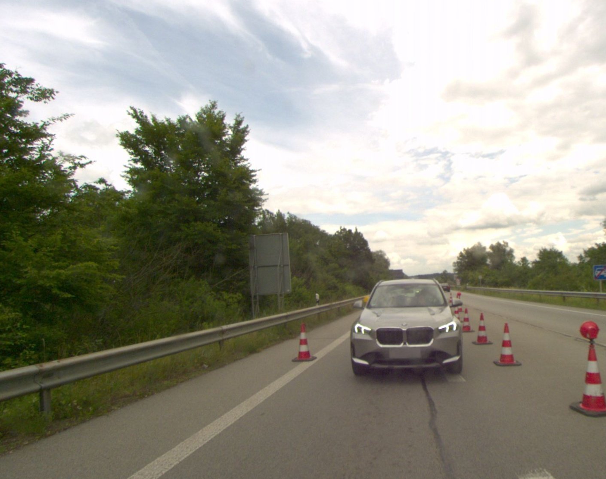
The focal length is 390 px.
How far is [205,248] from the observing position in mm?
15572

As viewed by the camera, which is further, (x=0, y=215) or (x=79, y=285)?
(x=0, y=215)

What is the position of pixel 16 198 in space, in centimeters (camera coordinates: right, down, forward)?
(-494, -63, 881)

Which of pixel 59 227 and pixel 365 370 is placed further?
pixel 59 227

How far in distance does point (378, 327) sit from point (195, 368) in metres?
4.04

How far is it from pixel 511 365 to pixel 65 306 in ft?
25.3

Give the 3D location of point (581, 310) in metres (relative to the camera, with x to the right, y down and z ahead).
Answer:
(13.41, 3.30, 16.10)

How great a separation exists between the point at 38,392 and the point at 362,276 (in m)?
44.5

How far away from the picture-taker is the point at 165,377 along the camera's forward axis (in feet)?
24.8

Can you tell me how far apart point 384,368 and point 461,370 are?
136 cm

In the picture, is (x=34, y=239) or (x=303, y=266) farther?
(x=303, y=266)

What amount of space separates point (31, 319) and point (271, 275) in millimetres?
8977

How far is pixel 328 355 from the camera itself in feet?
30.6

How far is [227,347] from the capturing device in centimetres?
996

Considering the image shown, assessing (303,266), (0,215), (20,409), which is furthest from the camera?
(303,266)

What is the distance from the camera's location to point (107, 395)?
244 inches

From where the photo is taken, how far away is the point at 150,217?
16.2m

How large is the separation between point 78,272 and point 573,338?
11216 millimetres

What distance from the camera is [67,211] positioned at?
9.33 metres

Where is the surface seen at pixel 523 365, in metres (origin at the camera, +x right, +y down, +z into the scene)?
(4.08, 2.31, 6.34)

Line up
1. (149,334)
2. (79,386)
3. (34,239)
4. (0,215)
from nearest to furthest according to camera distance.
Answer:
1. (79,386)
2. (0,215)
3. (34,239)
4. (149,334)

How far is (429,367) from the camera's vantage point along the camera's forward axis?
546cm

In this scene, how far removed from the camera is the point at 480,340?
856 centimetres
